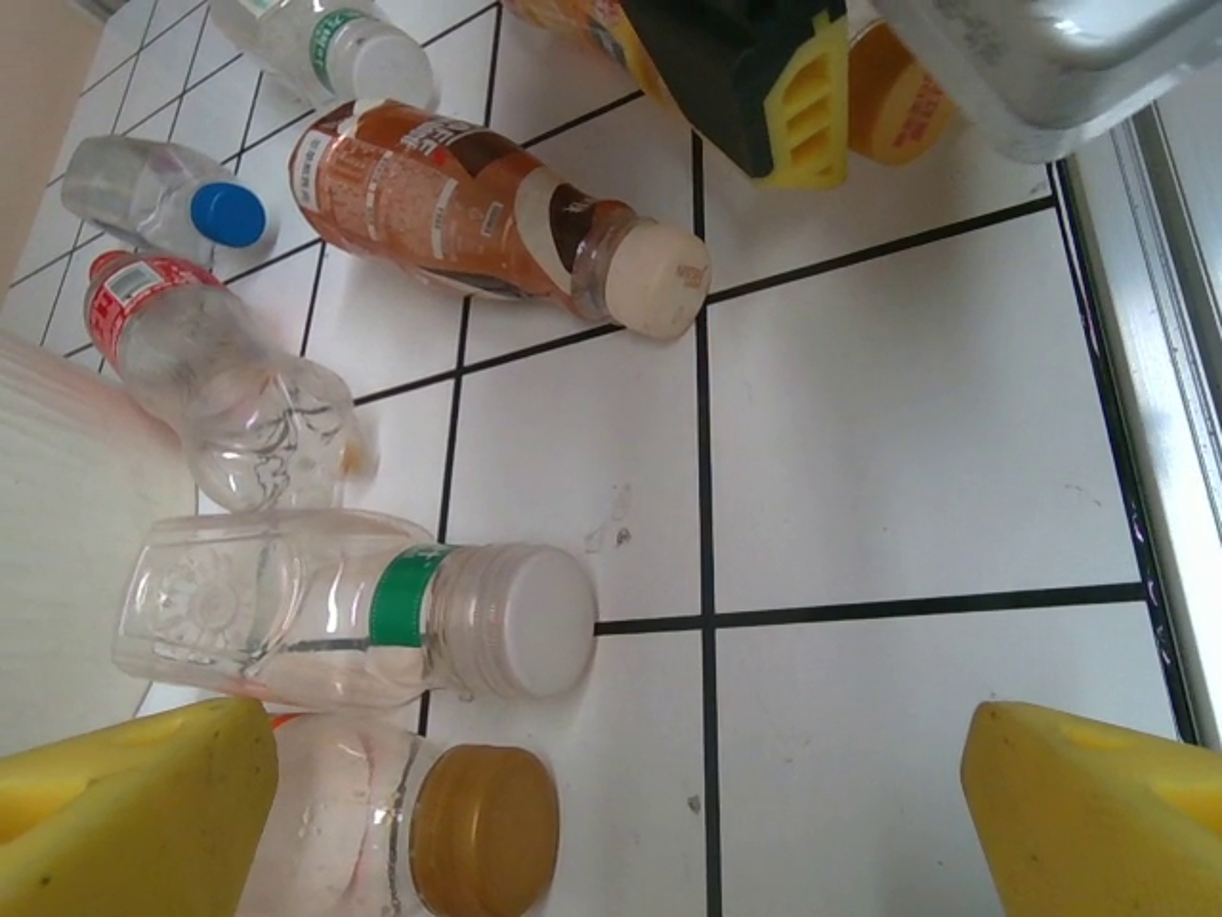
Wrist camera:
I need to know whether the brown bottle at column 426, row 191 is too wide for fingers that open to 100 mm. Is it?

No.

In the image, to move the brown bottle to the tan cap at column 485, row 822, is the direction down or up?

Down.

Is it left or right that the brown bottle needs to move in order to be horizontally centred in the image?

Right.

